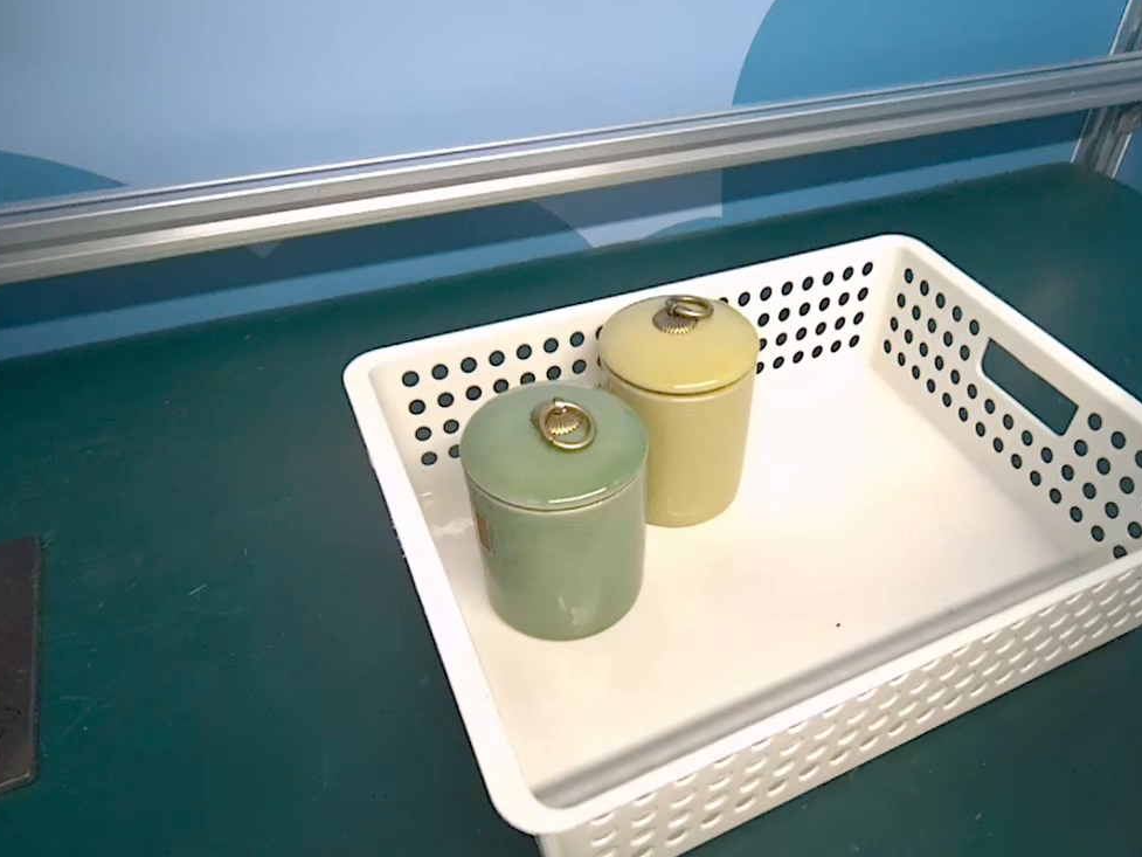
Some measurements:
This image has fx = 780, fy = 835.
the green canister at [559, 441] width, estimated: 6.8 cm
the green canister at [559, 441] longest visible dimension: 10.5 cm
